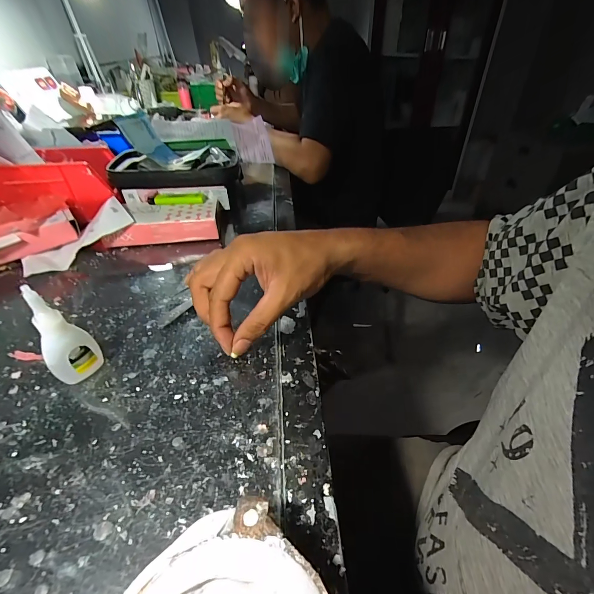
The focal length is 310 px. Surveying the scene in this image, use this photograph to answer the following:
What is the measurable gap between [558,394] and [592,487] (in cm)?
5.0

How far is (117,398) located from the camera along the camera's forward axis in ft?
0.84

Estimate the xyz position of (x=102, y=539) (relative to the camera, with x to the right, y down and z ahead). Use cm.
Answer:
(-11.0, 13.9, 17.9)

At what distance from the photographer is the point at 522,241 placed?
28.2 cm

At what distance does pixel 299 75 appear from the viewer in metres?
0.89

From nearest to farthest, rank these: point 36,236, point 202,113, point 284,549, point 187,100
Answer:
point 284,549, point 36,236, point 202,113, point 187,100

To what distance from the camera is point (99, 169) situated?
55.5 cm

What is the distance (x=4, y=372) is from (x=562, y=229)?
1.565 feet

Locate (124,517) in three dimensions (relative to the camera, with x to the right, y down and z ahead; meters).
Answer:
(-0.102, 0.133, 0.187)

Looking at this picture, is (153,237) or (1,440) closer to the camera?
(1,440)

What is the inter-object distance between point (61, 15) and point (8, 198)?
0.93 metres

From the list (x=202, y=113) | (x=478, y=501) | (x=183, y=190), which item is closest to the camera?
(x=478, y=501)

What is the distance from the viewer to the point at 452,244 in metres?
0.33

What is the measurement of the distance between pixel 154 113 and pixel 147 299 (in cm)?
100.9

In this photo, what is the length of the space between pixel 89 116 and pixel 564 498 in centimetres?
97.8

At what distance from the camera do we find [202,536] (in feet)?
0.49

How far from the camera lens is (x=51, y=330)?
0.809 feet

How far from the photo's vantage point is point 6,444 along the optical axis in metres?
0.23

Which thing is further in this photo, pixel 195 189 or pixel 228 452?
pixel 195 189

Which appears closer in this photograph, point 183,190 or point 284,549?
point 284,549

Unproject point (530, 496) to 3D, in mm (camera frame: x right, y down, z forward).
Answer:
(141, 121, 170)

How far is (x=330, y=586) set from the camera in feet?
0.51

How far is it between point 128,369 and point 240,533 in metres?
0.18
